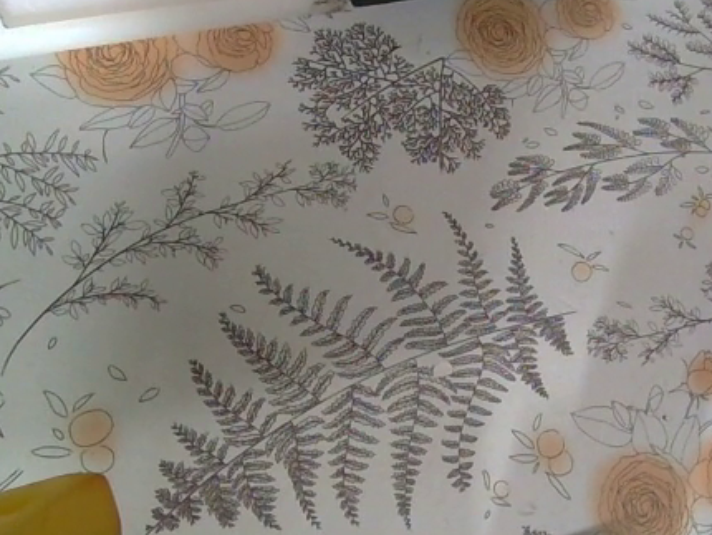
pixel x=353, y=33 observed depth	0.251 metres.
real distance pixel x=517, y=126 to pixel x=494, y=307	0.074 metres.
direct distance pixel x=618, y=133–pixel x=353, y=33	0.116 metres.
depth to pixel x=499, y=5	0.263 metres.
range to pixel x=517, y=126	0.253 metres.
